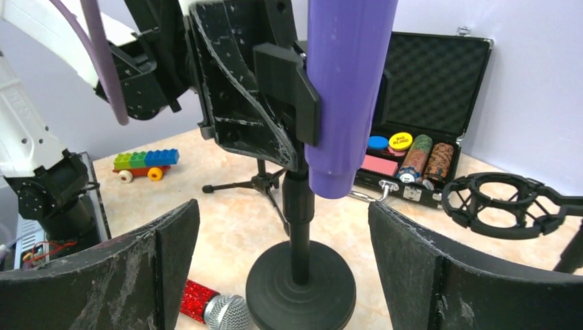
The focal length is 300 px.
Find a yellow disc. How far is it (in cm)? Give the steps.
Position in the image: (401, 140)
Edge pixels: (389, 141), (412, 141)
Size in pixels = 412 - 389 = 23 px
Actual size ≈ 4.9 cm
Depth = focal length × actual size / size in pixels = 300 × 4.9 / 23 = 63.9 cm
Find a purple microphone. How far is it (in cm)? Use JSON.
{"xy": [348, 23], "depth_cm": 10.2}
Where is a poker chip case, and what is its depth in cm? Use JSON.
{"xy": [436, 64], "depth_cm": 63.4}
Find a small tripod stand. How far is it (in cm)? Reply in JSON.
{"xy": [264, 181], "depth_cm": 55.3}
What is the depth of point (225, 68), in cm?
18.6
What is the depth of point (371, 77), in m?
0.116
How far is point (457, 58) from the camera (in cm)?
60.9
